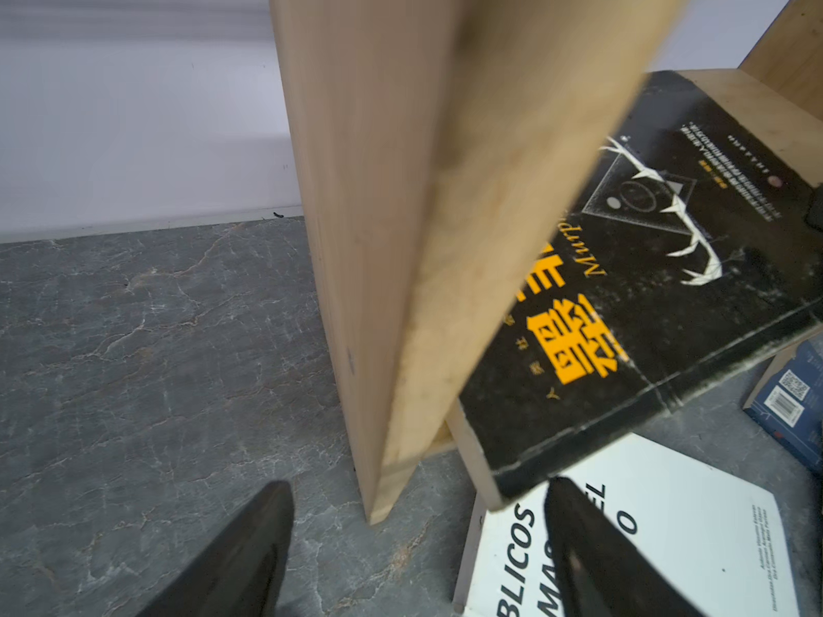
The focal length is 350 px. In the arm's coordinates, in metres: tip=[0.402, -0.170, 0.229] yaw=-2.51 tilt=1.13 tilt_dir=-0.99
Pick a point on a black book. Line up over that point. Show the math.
Black book: at (685, 273)
Spot straight below the gripper: (376, 560)
Error right in the image ≈ 0.103 m
Error up in the image ≈ 0.070 m
Image right, in the arm's axes = (cos(yaw), sin(yaw)) = (cos(-2.51), sin(-2.51)) = (-0.807, -0.590)
Image up, in the arm's axes = (-sin(yaw), cos(yaw)) = (0.590, -0.807)
Move = error right × image right + error up × image up = 0.103 × (-0.807, -0.590) + 0.070 × (0.590, -0.807) = (-0.042, -0.117) m
New position = tip + move = (0.402, -0.170) + (-0.042, -0.117) = (0.360, -0.287) m
Length of the move = √((-0.042)² + (-0.117)²) = 0.124 m
Lined up before moving (within 0.02 m)? 0.124 ≥ 0.02, so no
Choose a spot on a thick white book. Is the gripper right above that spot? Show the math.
Thick white book: at (702, 523)
Spot straight below the gripper: (376, 560)
Error right in the image ≈ 0.243 m
Error up in the image ≈ 0.018 m
Image right, in the arm's axes = (cos(yaw), sin(yaw)) = (cos(-2.51), sin(-2.51)) = (-0.807, -0.590)
Image up, in the arm's axes = (-sin(yaw), cos(yaw)) = (0.590, -0.807)
Move = error right × image right + error up × image up = 0.243 × (-0.807, -0.590) + 0.018 × (0.590, -0.807) = (-0.185, -0.158) m
New position = tip + move = (0.402, -0.170) + (-0.185, -0.158) = (0.217, -0.328) m
Length of the move = √((-0.185)² + (-0.158)²) = 0.243 m
Lined up (within 0.02 m)? 0.243 ≥ 0.02, so no
